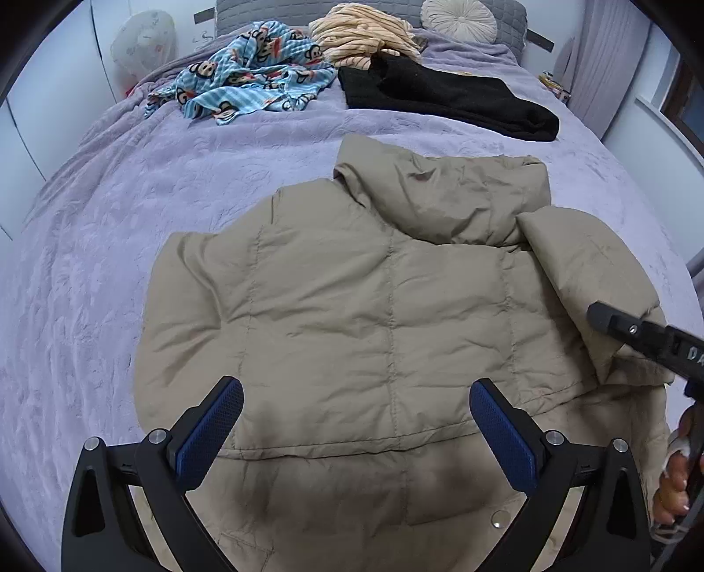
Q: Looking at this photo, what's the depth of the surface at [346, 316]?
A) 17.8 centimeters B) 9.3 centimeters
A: A
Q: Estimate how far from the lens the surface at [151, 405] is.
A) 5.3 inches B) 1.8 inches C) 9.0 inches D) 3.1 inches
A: A
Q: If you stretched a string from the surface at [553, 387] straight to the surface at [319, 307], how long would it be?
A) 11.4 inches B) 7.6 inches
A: B
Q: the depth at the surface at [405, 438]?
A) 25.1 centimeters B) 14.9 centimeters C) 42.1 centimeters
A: B
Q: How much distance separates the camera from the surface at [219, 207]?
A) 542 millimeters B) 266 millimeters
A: B
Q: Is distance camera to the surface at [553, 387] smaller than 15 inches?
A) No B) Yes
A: B
